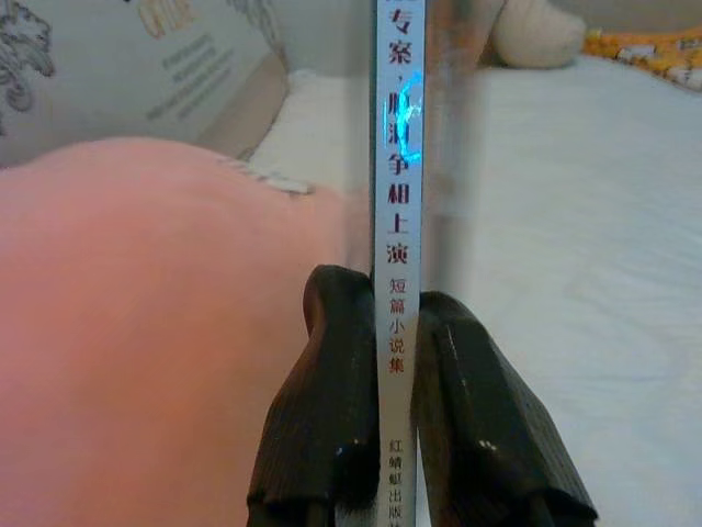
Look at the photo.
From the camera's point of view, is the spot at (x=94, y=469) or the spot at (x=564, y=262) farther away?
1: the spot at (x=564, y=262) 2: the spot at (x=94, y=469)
1
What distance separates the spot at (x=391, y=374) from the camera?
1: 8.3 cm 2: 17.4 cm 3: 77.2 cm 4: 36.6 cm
1
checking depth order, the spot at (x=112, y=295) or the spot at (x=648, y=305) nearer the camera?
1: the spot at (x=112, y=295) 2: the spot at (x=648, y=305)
1
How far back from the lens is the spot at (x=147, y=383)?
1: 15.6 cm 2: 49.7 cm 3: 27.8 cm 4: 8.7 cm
1
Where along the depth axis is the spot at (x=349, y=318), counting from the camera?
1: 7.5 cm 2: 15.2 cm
1
